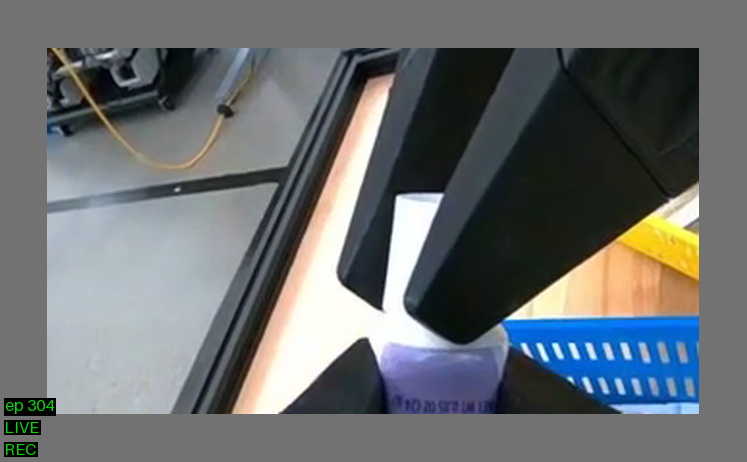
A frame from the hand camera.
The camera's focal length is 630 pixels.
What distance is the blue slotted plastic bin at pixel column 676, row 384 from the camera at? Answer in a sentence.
The blue slotted plastic bin at pixel column 676, row 384 is at a depth of 0.8 feet.
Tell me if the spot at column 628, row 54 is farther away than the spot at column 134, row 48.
nope
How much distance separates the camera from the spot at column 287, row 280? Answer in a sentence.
Judging by eye, the spot at column 287, row 280 is 1.5 feet from the camera.
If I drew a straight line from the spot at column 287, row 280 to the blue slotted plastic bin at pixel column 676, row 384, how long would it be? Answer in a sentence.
Between the spot at column 287, row 280 and the blue slotted plastic bin at pixel column 676, row 384, the distance is 0.9 feet.
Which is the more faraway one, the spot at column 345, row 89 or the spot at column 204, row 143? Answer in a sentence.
Measured from the camera, the farther of the spot at column 345, row 89 and the spot at column 204, row 143 is the spot at column 204, row 143.
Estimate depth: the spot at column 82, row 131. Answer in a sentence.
Along the camera's viewing axis, the spot at column 82, row 131 is 10.6 feet out.
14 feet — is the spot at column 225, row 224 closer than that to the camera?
yep
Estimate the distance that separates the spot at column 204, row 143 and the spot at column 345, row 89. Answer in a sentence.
Measured in 3D, the distance from the spot at column 204, row 143 to the spot at column 345, row 89 is 6.9 feet.
